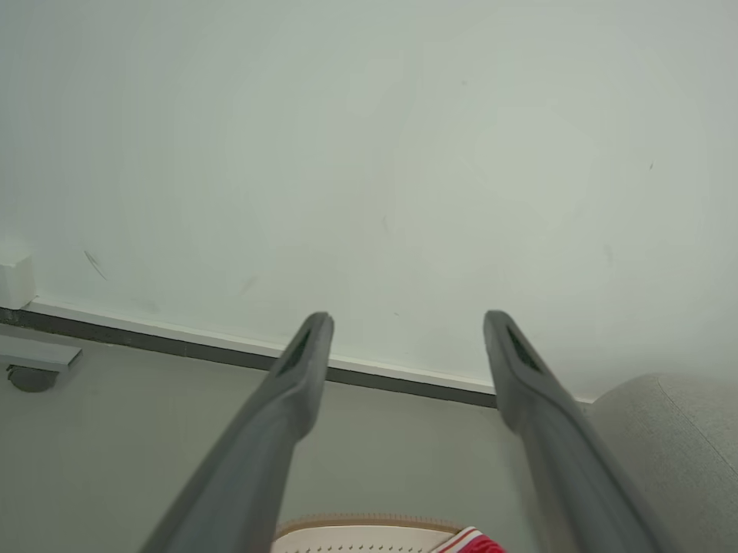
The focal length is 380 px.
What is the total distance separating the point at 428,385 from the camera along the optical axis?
82.0 cm

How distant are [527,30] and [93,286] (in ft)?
2.705

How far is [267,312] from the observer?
728 millimetres

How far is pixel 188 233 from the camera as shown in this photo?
2.140 ft

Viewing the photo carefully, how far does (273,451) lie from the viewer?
0.072m

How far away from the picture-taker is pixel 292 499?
22.45 inches

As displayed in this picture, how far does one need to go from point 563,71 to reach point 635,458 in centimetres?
57.2

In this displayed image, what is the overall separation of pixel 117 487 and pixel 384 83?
0.691 metres

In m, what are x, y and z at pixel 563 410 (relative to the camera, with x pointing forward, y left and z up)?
(0.068, -0.038, -0.026)

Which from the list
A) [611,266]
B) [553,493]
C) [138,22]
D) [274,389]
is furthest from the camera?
[611,266]

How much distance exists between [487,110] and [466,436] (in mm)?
626

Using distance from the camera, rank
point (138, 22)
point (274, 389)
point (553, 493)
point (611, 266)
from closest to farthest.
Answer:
point (553, 493), point (274, 389), point (138, 22), point (611, 266)

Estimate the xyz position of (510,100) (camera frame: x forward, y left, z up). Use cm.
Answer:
(55.6, -21.4, 26.5)

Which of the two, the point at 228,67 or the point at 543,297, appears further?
the point at 543,297

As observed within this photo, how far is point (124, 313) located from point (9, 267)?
0.180 m

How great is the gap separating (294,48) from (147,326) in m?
0.550

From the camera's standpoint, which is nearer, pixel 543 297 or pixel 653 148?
pixel 653 148

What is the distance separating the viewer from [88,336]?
729 millimetres

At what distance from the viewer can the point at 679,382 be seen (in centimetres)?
51.4

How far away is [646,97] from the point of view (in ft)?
1.797

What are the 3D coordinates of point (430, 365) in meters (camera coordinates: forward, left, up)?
(0.799, -0.135, -0.194)

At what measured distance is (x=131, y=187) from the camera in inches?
24.25
